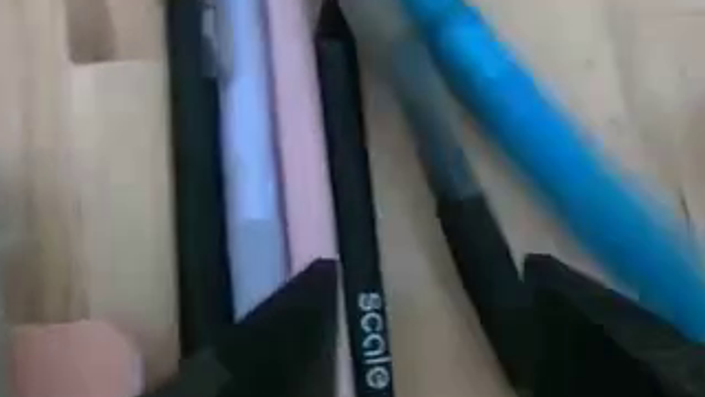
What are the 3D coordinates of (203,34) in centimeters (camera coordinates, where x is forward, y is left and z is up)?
(14.6, 3.1, 3.4)

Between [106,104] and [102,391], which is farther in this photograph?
[106,104]

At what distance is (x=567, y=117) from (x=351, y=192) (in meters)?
0.051

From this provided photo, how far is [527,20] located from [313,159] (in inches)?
2.51

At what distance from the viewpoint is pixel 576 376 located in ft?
0.279

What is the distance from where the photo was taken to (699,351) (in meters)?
0.074

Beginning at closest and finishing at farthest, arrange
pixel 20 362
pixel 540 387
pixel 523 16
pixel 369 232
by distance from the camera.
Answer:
pixel 540 387
pixel 20 362
pixel 369 232
pixel 523 16

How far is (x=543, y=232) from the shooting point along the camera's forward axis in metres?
0.158

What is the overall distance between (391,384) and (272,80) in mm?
65

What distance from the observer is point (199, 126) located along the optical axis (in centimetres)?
14.3

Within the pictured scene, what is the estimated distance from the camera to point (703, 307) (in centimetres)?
14.1

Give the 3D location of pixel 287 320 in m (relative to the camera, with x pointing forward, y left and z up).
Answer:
(0.082, 0.007, -0.014)

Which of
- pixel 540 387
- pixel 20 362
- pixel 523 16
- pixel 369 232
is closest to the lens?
pixel 540 387

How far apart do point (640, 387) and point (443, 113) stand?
0.308ft

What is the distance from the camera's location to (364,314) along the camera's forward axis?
0.462 ft

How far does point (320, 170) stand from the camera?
0.144m

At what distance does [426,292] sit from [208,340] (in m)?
0.046

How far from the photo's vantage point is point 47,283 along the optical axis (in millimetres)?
140

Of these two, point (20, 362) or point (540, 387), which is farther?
point (20, 362)

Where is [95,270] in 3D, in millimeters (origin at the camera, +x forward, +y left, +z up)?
(142, 51, -14)

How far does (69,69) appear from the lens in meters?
0.147

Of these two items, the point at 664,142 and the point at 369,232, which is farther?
the point at 664,142

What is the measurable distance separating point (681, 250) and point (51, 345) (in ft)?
0.409
